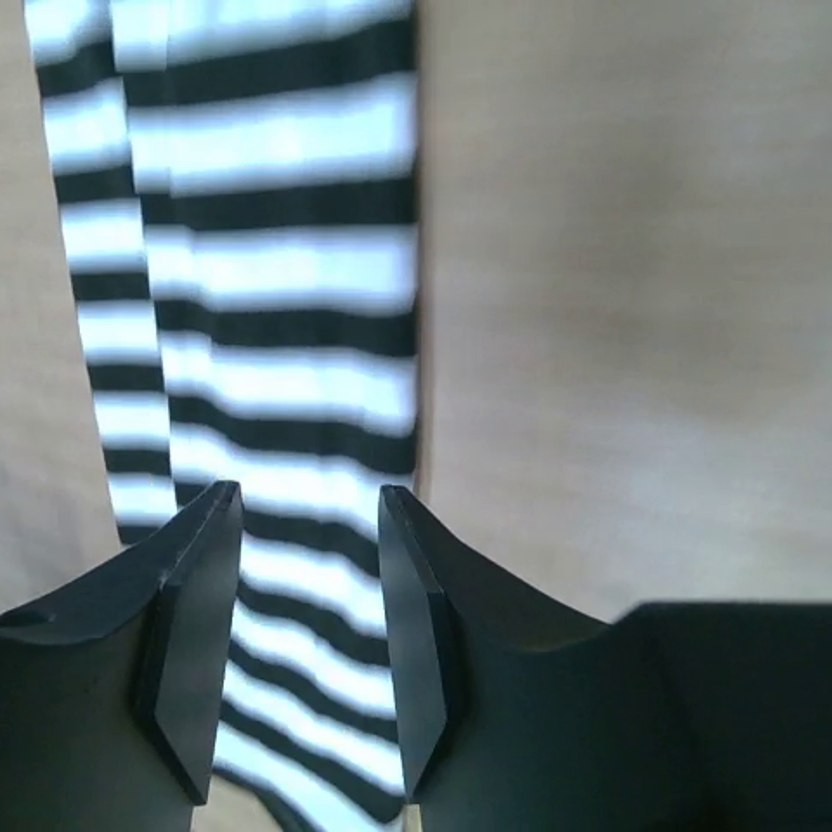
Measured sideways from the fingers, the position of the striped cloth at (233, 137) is 2.5 centimeters to the left.
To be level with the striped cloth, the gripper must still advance 12.6 centimeters.
